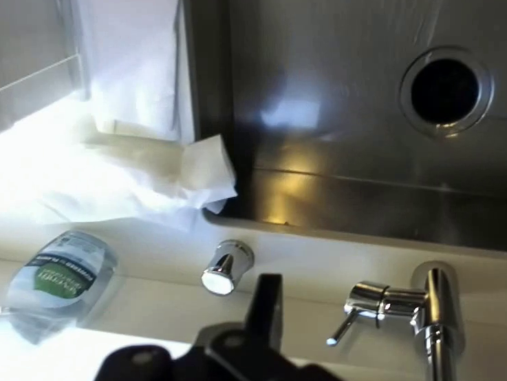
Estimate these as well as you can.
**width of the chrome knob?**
4.3 cm.

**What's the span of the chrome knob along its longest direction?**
7.3 cm.

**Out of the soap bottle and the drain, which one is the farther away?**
The drain.

